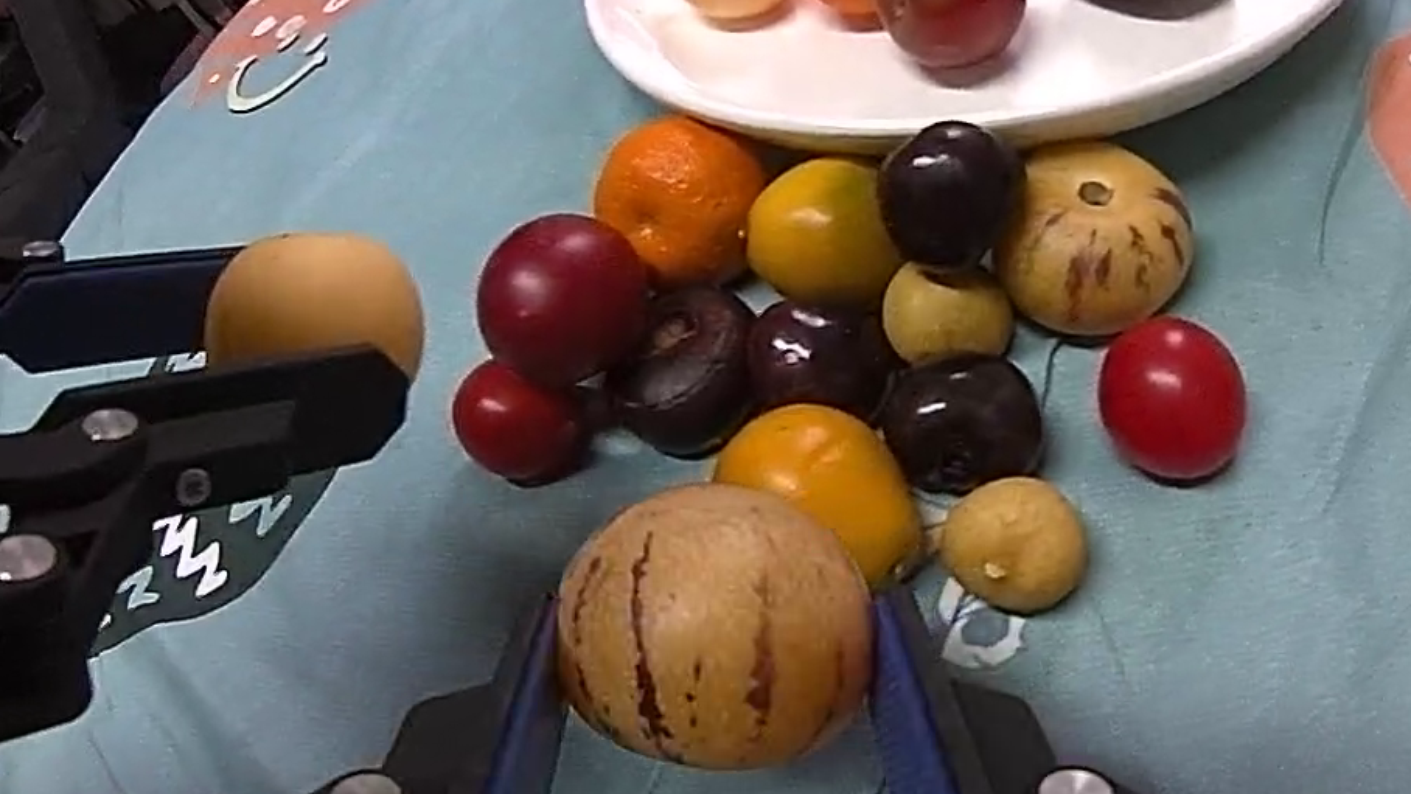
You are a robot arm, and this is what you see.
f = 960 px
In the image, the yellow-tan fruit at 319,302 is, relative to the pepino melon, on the left.
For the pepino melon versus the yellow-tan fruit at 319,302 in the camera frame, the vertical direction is down.
